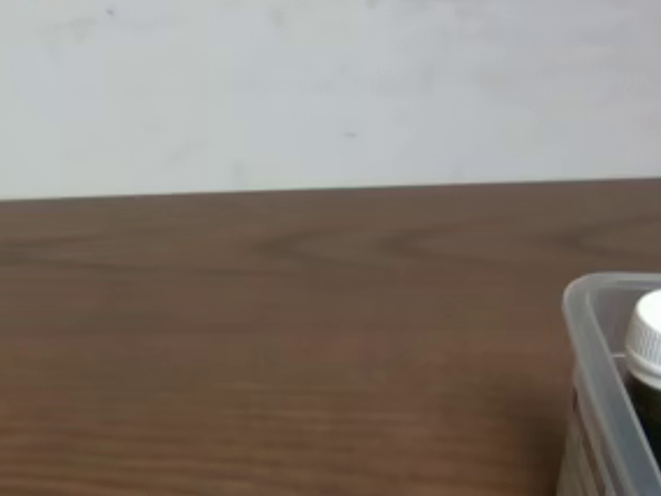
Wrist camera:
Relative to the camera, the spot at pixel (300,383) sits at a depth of 39 cm.
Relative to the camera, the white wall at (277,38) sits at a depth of 56 cm.
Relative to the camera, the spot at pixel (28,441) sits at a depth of 34 cm.
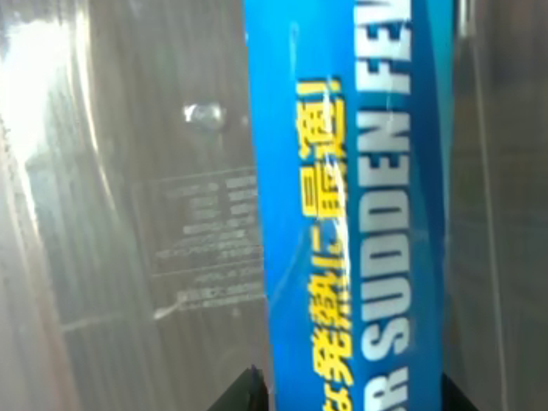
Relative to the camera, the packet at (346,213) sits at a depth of 6 cm.
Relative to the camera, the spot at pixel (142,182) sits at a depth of 16 cm.
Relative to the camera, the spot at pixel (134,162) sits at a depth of 16 cm.
